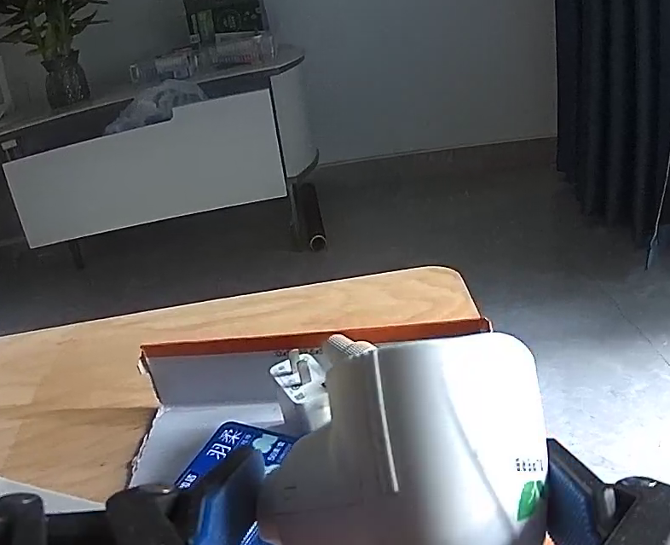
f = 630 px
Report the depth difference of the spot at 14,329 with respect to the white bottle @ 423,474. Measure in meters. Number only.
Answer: 1.23
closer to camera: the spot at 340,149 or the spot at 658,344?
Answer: spot at 658,344
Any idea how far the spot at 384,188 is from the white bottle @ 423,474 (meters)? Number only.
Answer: 1.60
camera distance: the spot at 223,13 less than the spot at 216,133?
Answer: No.
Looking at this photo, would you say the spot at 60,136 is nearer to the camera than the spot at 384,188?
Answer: Yes.
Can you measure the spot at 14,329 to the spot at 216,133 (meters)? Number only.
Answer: 0.65
